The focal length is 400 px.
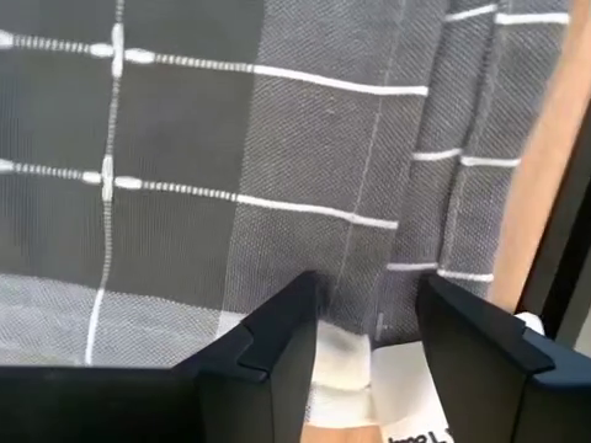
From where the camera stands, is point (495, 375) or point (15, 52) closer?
point (495, 375)

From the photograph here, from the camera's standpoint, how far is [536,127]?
91 mm

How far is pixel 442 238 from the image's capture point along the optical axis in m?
0.100

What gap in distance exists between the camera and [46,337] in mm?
120

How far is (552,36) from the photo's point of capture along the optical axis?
3.34 inches

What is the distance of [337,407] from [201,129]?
0.084 metres

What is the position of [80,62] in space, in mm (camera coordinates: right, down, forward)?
(-52, -39, 99)

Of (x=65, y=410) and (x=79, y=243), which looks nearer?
(x=65, y=410)

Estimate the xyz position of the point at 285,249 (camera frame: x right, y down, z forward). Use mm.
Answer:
(-3, 7, 107)

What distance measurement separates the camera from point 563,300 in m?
0.101

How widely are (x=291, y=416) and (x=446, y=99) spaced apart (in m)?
0.077

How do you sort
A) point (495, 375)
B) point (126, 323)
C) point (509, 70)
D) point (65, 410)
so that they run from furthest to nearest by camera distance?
point (126, 323), point (509, 70), point (495, 375), point (65, 410)

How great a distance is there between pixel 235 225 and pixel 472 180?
0.200 feet

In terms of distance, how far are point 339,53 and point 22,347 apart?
0.401 ft

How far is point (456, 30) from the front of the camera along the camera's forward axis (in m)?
0.088

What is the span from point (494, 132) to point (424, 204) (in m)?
0.023

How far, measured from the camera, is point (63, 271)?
116mm

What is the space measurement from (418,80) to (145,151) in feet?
0.227

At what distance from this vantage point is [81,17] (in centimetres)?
9.7

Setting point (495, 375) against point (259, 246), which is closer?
point (495, 375)

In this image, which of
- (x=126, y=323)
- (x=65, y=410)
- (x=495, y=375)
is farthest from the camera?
(x=126, y=323)

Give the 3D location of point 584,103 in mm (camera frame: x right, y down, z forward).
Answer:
(68, -28, 89)

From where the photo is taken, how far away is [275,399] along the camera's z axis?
0.063 metres
